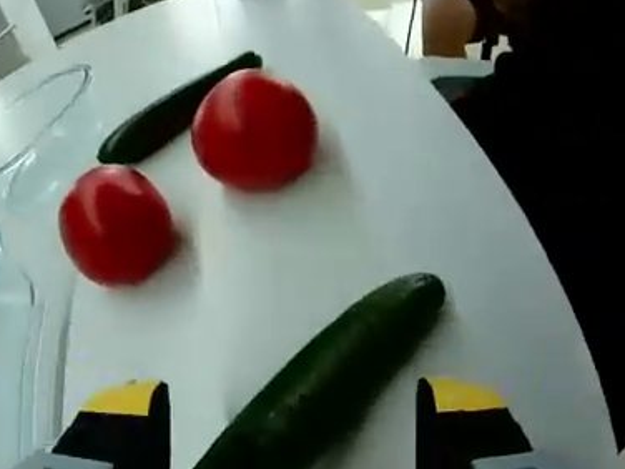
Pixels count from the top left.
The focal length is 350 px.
> So which is further, the dark green cucumber located at x=306, y=406 or the white table located at x=414, y=207?
The white table
> So which is further, the spot at x=303, y=87 or the spot at x=37, y=413?
The spot at x=303, y=87
> So which is further, the spot at x=65, y=24 or the spot at x=241, y=165?
The spot at x=65, y=24
> So which is further, the spot at x=494, y=301 or the spot at x=329, y=363?
The spot at x=494, y=301
